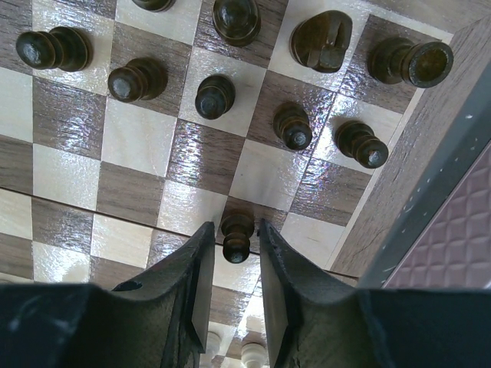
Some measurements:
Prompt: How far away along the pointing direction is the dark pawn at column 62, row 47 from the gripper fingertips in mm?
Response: 24 mm

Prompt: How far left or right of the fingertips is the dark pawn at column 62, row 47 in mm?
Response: 60 mm left

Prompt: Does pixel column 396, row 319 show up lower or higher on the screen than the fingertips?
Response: lower

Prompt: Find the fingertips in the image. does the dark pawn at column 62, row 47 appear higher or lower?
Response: higher

